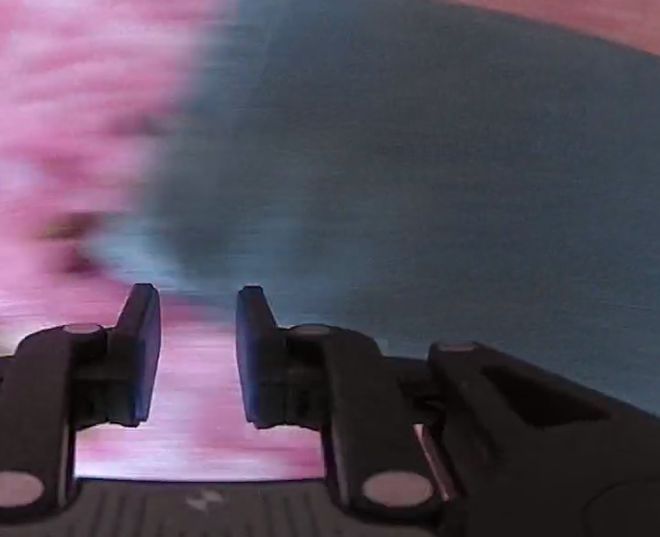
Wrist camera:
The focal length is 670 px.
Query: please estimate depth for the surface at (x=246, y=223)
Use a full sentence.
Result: Seen from the camera, the surface at (x=246, y=223) lies at a depth of 217 mm.
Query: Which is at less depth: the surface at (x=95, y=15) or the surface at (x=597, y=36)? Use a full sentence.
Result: For the surface at (x=95, y=15) versus the surface at (x=597, y=36), closer to the camera is the surface at (x=95, y=15).
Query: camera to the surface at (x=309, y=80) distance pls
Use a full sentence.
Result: From where the picture was taken, the surface at (x=309, y=80) is about 247 mm away.
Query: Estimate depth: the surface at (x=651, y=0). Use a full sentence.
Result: Along the camera's viewing axis, the surface at (x=651, y=0) is 316 mm out.
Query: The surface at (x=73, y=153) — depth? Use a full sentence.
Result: The surface at (x=73, y=153) sits 222 mm from the camera.
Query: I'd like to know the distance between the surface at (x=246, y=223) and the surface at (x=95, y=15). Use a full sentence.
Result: Measured in 3D, the distance from the surface at (x=246, y=223) to the surface at (x=95, y=15) is 116 mm.
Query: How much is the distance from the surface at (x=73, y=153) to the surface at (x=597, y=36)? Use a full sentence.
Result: Measured point to point, the surface at (x=73, y=153) and the surface at (x=597, y=36) are 245 mm apart.
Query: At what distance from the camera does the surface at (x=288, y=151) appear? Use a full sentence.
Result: The surface at (x=288, y=151) appears at a camera distance of 231 mm.
